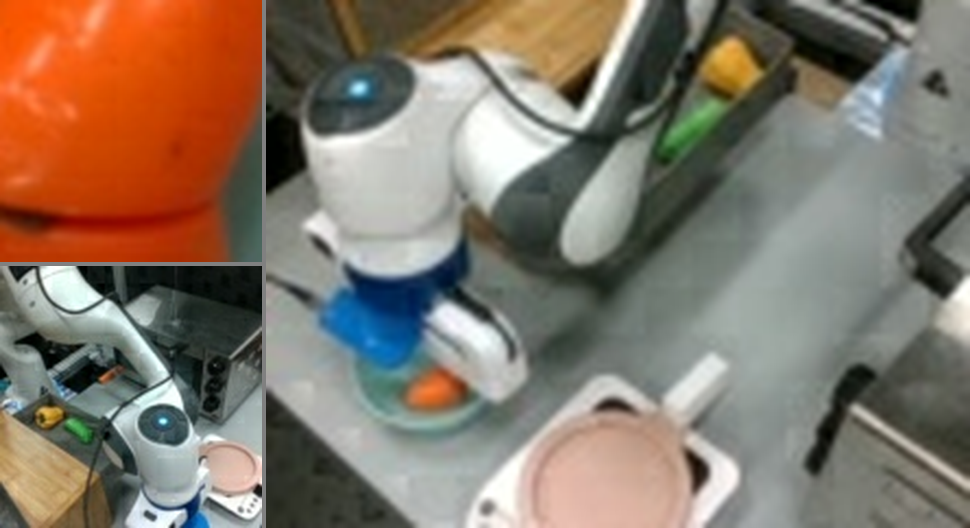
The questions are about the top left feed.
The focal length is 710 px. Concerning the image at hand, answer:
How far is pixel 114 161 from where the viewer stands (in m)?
0.07

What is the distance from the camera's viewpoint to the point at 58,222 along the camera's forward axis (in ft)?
0.23

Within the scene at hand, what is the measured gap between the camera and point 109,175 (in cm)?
6.5

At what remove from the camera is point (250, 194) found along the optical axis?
0.329 ft

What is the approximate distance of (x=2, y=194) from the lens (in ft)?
0.22

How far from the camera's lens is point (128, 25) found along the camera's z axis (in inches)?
2.59
